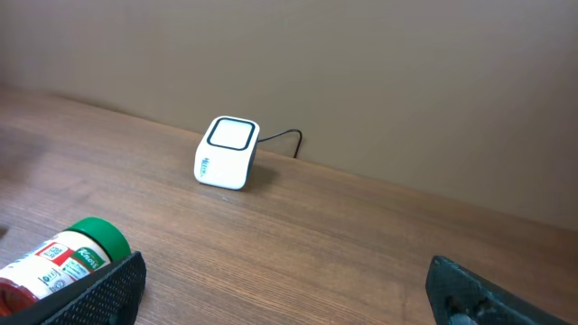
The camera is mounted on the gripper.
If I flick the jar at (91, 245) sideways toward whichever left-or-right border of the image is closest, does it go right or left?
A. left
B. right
A. left
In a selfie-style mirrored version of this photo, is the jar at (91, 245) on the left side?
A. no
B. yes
A. no
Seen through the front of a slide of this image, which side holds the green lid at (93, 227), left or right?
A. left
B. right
A. left
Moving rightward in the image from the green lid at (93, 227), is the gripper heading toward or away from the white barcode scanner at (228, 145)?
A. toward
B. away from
A. toward
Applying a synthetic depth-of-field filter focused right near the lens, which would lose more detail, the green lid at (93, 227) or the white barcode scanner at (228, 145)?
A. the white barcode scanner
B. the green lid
A. the white barcode scanner
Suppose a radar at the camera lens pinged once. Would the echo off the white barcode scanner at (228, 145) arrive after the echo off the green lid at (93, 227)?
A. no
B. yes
B. yes
